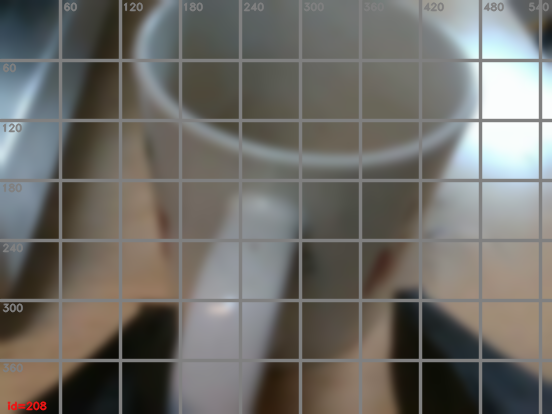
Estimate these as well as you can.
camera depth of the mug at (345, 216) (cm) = 11
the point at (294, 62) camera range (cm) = 17
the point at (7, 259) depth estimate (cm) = 16
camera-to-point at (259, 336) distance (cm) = 9
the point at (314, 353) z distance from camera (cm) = 16
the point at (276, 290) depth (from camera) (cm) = 10
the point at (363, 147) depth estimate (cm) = 18
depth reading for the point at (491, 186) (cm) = 24
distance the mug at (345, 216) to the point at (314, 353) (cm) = 7
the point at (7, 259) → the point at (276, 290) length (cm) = 10
